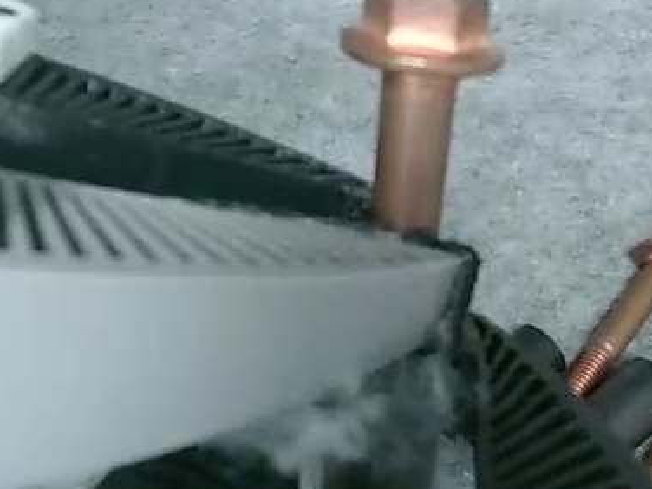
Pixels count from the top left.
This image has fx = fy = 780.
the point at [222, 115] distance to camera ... 357 mm.
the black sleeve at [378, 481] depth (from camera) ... 119 mm.
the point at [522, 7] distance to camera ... 372 mm.
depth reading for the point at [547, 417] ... 99 mm.
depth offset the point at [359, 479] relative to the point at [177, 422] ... 43 mm.
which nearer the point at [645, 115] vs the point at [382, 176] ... The point at [382, 176].
